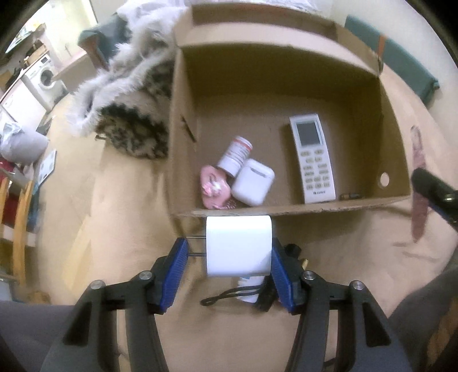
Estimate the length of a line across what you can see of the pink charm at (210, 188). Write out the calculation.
Real span ≈ 3.2 cm
Edge pixels: (201, 191), (228, 185)
Span in pixels = √((228 − 201)² + (191 − 185)²) = 28 px
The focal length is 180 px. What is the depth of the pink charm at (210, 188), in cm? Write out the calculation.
Depth = focal length × real span / span in pixels = 180 × 3.2 / 28 = 20.6 cm
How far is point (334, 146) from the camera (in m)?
0.222
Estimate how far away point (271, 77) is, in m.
0.185
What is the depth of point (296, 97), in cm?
22.6
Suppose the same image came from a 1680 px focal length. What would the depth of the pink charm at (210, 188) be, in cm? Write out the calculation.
Depth = focal length × real span / span in pixels = 1680 × 3.2 / 28 = 192.0 cm
